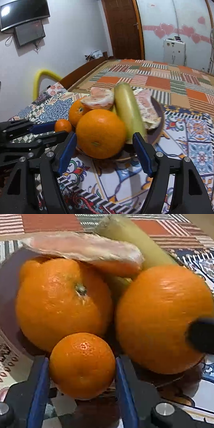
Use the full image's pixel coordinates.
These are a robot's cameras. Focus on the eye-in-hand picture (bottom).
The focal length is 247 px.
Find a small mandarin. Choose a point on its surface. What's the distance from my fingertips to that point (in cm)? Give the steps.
Where the fingertips would meet: at (83, 364), depth ≈ 13.1 cm
Small mandarin: at (81, 365), depth ≈ 11.0 cm
Forward = object depth - fingertip depth = 11.0 - 13.1 = -2.1 cm
Right of the fingertips ≈ -0.1 cm
Down from the fingertips ≈ -0.5 cm
Distance = sqrt(forward^2 + right^2 + down^2) = sqrt((-2.1)^2 + (-0.1)^2 + (-0.5)^2) = 2.2 cm
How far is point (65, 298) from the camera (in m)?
0.140
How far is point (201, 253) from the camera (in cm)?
32.7
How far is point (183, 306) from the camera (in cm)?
12.4
